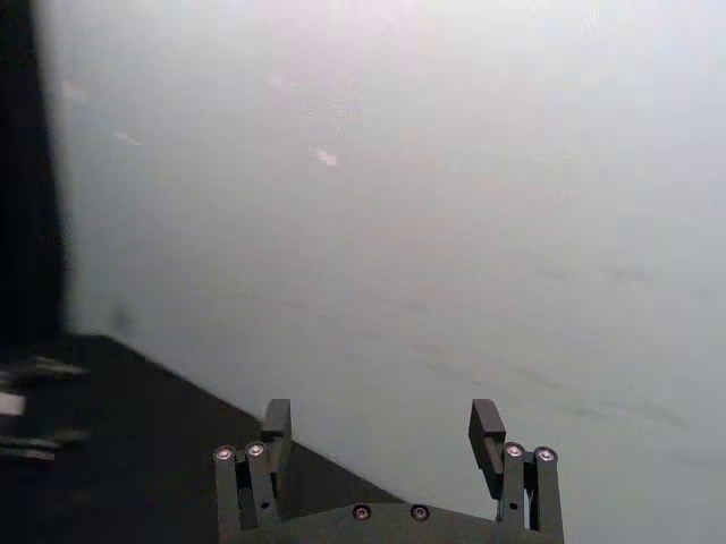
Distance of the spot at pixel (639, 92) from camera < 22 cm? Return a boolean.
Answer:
False
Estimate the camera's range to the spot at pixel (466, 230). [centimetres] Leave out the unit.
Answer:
40.9
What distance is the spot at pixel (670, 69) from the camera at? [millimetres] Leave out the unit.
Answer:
305
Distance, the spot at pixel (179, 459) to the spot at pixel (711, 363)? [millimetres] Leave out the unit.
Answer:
529
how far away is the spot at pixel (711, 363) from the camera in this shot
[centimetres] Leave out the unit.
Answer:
31.4
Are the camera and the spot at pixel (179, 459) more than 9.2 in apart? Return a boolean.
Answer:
True
